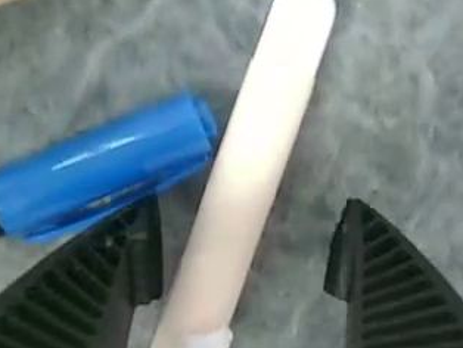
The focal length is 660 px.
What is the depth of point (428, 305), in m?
0.102
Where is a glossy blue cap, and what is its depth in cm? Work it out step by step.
Position in the image: (49, 195)
Edges: (88, 130), (122, 207)
Size in the image = √((122 − 88)² + (207 − 130)²) = 84 px
Real size ≈ 1.6 cm
Depth = focal length × real size ÷ size in the image = 660 × 1.6 ÷ 84 = 12.6 cm
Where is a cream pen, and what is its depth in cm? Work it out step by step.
Position in the image: (193, 333)
Edges: (197, 219), (257, 240)
Size in the image = √((257 − 197)² + (240 − 219)²) = 64 px
Real size ≈ 1.2 cm
Depth = focal length × real size ÷ size in the image = 660 × 1.2 ÷ 64 = 12.4 cm
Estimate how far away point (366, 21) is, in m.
0.131
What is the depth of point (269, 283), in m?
0.131
